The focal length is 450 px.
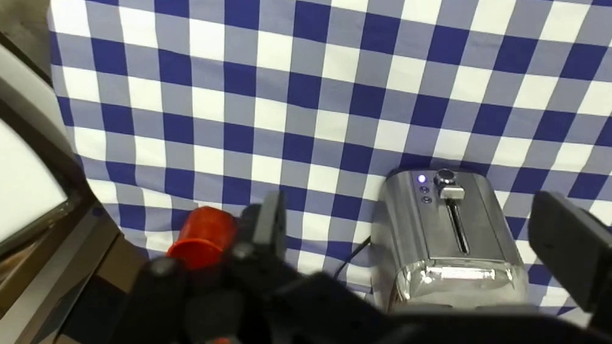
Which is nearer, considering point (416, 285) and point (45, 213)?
point (416, 285)

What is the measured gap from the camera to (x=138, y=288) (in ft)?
0.341

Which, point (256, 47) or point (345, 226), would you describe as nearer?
point (256, 47)

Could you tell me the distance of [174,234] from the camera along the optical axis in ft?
2.412

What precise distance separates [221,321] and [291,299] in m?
0.033

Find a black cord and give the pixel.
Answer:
(352, 256)

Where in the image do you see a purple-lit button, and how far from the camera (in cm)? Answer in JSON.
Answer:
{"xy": [422, 178], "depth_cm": 58.5}

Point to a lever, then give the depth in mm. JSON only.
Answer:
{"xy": [451, 192], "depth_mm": 549}

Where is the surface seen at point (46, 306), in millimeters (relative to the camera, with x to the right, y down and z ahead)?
(-786, 406, 1404)

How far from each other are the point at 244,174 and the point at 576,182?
0.474 metres

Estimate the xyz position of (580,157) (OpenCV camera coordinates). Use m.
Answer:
(0.375, -0.020, 0.594)

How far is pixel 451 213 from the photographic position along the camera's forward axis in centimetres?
53.2

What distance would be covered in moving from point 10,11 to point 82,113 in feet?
3.626

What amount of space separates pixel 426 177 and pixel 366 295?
0.297 metres

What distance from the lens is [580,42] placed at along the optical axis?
19.96 inches

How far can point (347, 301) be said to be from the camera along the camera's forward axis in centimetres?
9.2

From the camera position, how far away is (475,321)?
94 millimetres

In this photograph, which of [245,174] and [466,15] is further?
[245,174]

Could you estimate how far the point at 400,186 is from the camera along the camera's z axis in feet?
1.926

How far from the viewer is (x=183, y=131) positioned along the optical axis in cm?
62.6
